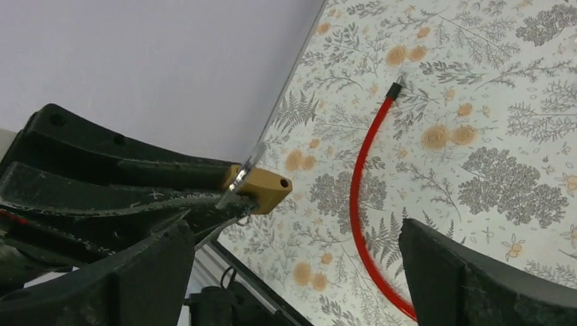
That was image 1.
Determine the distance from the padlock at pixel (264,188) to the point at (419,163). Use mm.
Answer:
roughly 393 mm
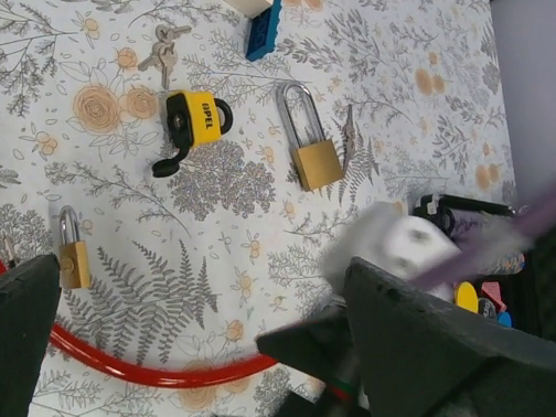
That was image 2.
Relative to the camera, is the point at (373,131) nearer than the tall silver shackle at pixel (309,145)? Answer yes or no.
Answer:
no
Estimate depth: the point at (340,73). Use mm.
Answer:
roughly 576 mm
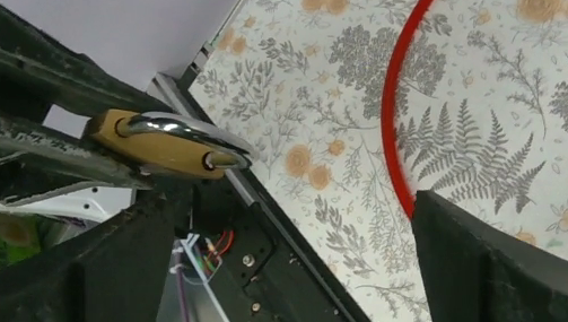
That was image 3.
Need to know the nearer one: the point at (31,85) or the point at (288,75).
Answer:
the point at (31,85)
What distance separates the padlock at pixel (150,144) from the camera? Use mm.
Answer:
roughly 132 mm
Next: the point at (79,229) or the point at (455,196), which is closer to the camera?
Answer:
the point at (455,196)
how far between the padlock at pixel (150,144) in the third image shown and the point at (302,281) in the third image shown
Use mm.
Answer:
roughly 436 mm
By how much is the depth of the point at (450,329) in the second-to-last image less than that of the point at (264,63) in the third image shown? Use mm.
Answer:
572 mm
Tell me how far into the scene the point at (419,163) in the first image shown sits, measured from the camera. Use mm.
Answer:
roughly 535 mm
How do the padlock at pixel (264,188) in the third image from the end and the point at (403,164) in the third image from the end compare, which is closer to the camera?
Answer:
the padlock at pixel (264,188) in the third image from the end
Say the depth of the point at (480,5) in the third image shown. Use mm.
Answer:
roughly 481 mm
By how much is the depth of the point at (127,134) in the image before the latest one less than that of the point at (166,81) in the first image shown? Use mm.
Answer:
374 mm
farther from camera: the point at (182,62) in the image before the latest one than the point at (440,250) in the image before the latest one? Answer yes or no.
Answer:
yes
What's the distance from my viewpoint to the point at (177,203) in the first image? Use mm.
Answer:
roughly 193 mm
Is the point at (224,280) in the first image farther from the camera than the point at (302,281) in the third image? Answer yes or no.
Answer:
yes
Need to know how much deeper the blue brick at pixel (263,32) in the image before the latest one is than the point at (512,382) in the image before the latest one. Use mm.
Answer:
roughly 400 mm
